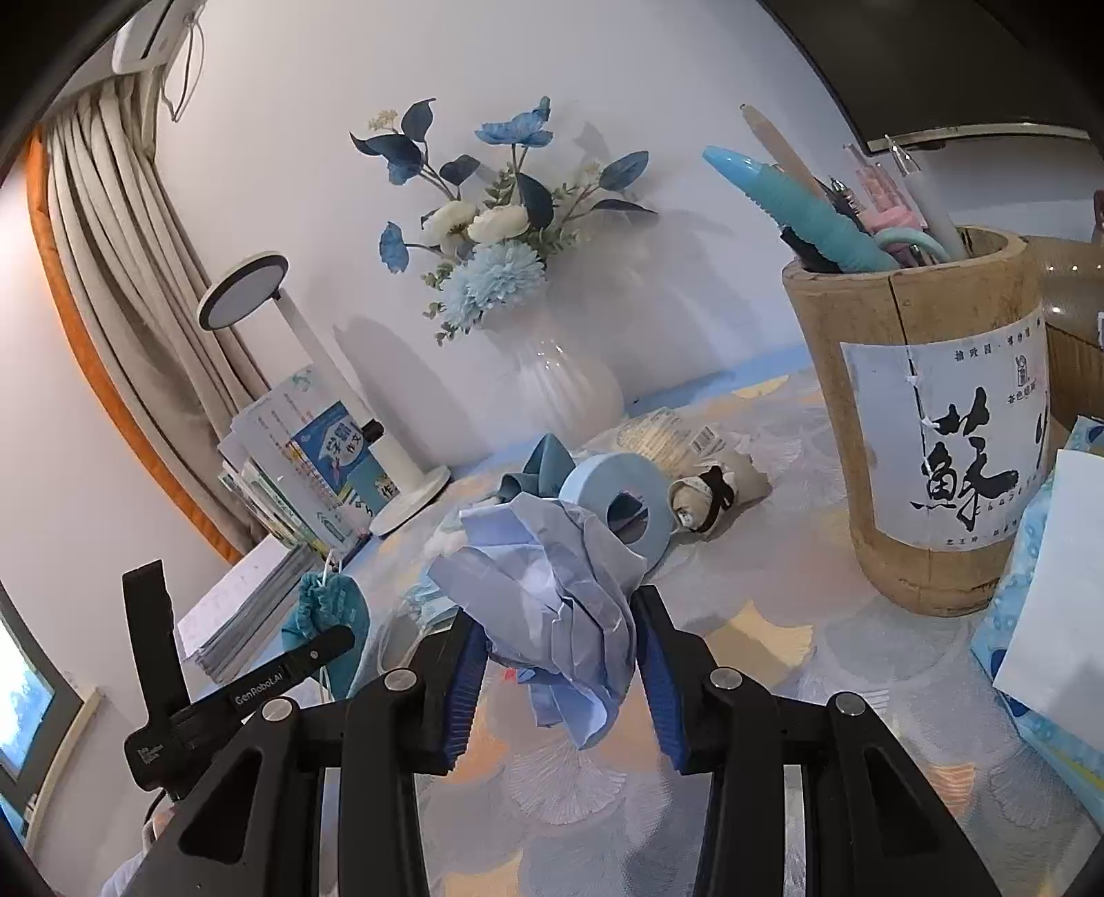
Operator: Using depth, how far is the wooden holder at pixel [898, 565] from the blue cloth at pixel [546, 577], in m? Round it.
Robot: 0.12 metres
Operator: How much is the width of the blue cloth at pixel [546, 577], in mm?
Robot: 44 millimetres
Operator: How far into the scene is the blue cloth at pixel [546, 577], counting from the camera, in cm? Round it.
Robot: 10 centimetres
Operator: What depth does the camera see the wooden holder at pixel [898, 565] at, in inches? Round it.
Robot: 4 inches
